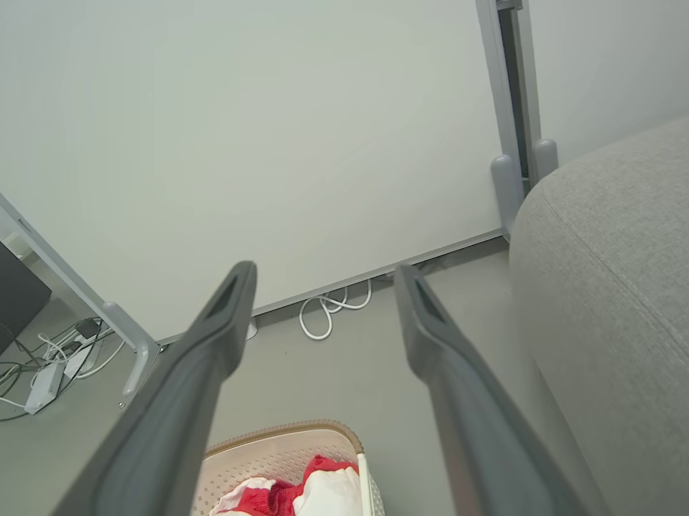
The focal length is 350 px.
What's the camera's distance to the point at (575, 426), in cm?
36.4cm
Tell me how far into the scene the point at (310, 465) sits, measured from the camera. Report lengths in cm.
51.0cm
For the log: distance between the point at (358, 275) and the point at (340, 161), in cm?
28.1cm
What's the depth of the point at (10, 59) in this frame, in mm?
533mm
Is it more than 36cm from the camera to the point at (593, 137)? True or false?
true
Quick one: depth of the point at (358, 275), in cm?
83.0cm
